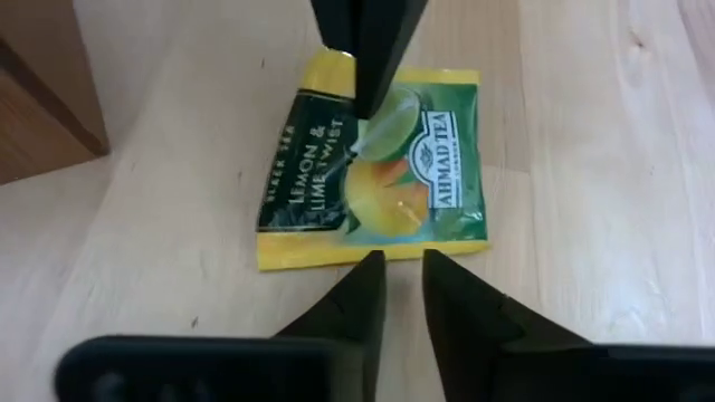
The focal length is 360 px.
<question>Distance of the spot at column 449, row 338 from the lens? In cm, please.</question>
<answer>I'd estimate 7.4 cm.</answer>
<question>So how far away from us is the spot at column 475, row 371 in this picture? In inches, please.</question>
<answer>Somewhere near 2.4 in.</answer>
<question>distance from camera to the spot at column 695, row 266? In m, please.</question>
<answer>Approximately 0.134 m.</answer>
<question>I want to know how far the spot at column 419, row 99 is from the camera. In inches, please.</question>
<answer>The spot at column 419, row 99 sits about 4.7 in away.</answer>
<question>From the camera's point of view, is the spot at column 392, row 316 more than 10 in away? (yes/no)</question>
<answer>No</answer>
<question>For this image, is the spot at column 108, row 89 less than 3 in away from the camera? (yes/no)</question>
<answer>No</answer>
